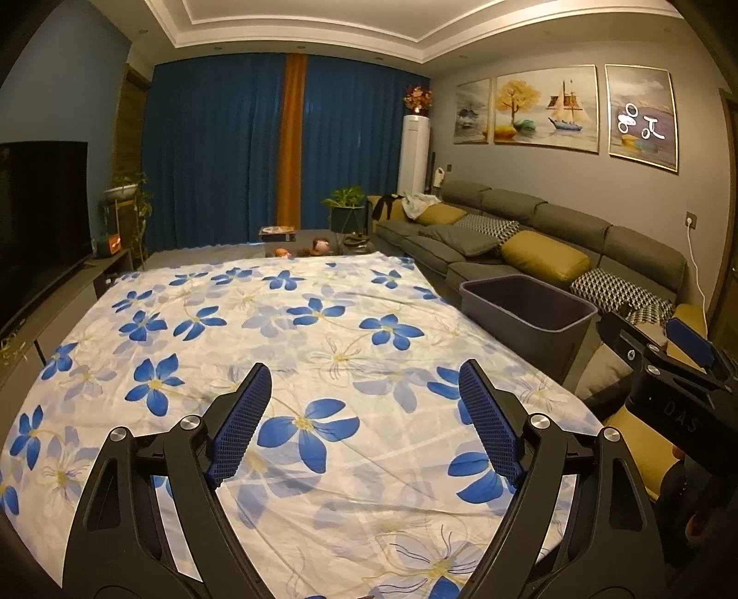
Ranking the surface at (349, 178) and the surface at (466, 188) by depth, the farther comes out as the surface at (349, 178).
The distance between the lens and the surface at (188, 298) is 0.5 metres.
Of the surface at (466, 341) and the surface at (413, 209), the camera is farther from the surface at (413, 209).
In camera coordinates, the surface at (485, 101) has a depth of 2.3 metres.
